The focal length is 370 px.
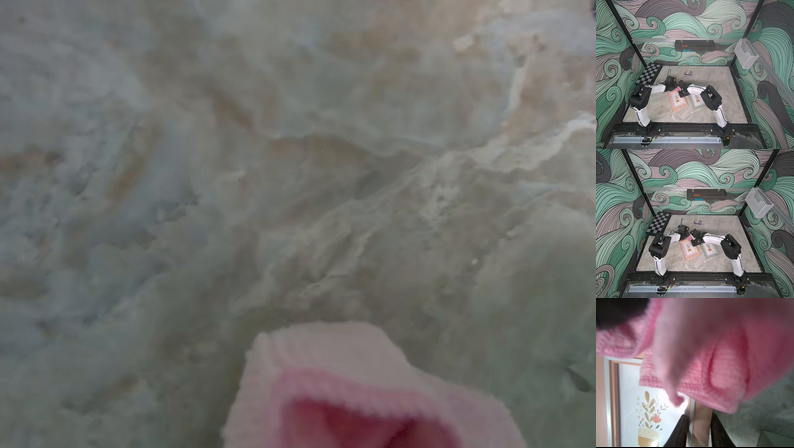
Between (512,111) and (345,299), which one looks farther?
(512,111)

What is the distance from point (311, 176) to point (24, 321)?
0.238ft

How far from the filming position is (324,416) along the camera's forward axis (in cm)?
8.1

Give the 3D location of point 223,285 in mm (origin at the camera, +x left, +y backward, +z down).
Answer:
(19, -102, 15)

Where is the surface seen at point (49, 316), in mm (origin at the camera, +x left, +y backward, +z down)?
(54, -91, 18)

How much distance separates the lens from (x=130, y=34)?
0.300ft

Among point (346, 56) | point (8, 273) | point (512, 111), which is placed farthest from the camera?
point (512, 111)

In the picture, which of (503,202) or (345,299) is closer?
(345,299)

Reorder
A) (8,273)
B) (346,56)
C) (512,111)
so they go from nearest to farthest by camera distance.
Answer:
(8,273), (346,56), (512,111)

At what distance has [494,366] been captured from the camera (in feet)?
0.452

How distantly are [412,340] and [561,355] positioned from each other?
0.081 m

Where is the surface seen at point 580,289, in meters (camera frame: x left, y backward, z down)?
(-0.127, -0.154, 0.027)

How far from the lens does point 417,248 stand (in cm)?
12.3

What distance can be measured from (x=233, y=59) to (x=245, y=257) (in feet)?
0.164

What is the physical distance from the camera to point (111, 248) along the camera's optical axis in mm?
93

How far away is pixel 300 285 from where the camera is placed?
0.110 m

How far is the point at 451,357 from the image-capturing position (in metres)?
0.130

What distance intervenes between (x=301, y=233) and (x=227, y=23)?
0.189 feet

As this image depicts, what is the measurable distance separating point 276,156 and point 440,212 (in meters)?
0.061

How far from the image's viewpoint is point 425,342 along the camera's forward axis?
126 millimetres

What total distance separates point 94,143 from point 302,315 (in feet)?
0.219

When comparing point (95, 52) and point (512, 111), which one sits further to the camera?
point (512, 111)

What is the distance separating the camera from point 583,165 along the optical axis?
15.2 cm
